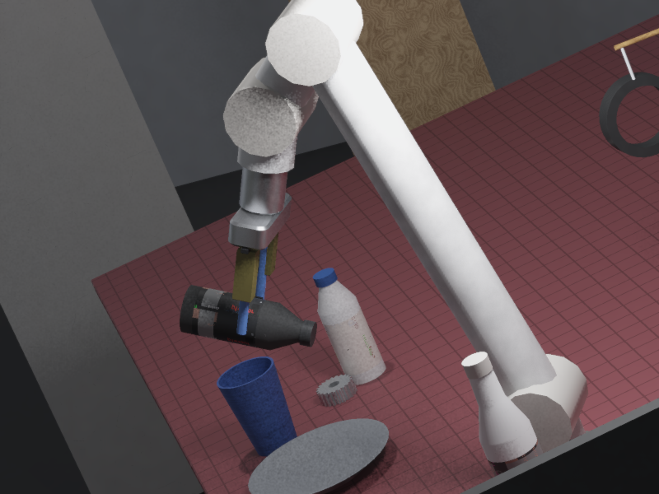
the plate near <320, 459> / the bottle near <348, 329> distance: 0.22 m
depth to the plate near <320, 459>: 3.86 m
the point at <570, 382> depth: 3.49 m
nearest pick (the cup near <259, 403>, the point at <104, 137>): The cup near <259, 403>
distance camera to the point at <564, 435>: 3.46 m
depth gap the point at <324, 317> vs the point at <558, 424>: 0.56 m
